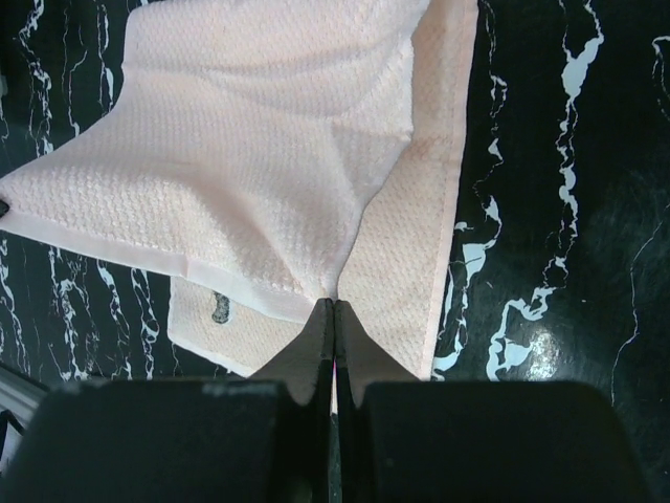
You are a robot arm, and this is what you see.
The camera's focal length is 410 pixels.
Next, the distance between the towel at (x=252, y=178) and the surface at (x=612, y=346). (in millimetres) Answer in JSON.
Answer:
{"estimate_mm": 215}
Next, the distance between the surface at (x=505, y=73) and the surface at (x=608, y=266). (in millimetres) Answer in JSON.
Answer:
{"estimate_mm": 115}
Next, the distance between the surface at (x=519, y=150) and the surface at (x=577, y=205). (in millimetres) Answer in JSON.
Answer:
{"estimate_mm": 42}
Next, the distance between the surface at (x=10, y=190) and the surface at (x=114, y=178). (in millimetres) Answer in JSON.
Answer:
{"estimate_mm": 64}
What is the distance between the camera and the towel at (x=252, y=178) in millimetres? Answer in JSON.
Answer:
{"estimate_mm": 228}
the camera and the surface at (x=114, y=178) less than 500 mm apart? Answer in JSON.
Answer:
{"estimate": true}
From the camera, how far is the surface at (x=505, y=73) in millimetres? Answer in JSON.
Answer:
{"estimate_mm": 218}
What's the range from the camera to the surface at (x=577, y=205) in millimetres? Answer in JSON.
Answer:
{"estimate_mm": 213}
